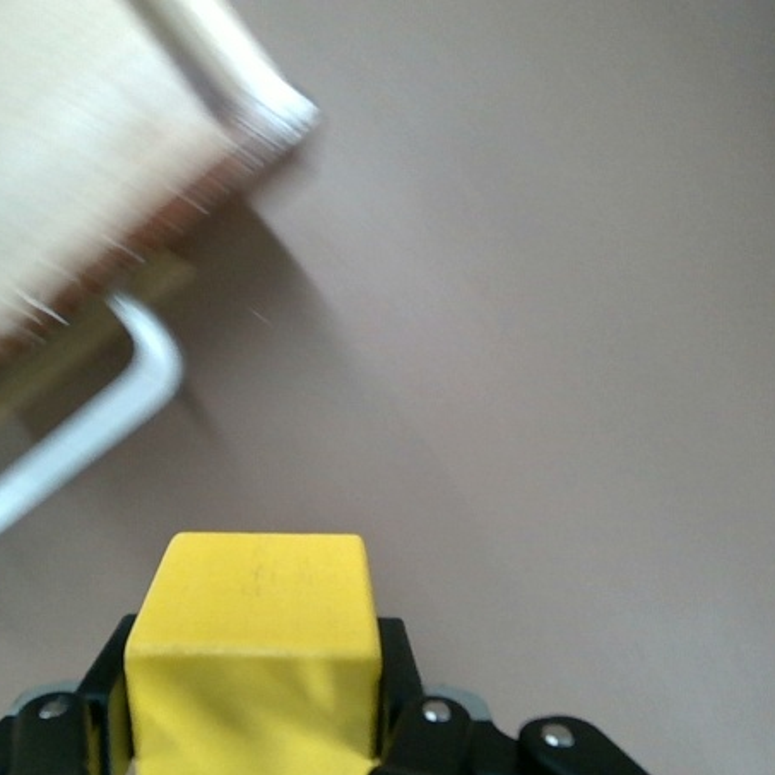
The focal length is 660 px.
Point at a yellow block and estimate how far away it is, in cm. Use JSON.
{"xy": [250, 657], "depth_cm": 13.2}
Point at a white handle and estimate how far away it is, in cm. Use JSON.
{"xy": [137, 394], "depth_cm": 23.0}
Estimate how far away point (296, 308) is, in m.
0.364
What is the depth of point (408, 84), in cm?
35.4
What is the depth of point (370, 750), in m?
0.142
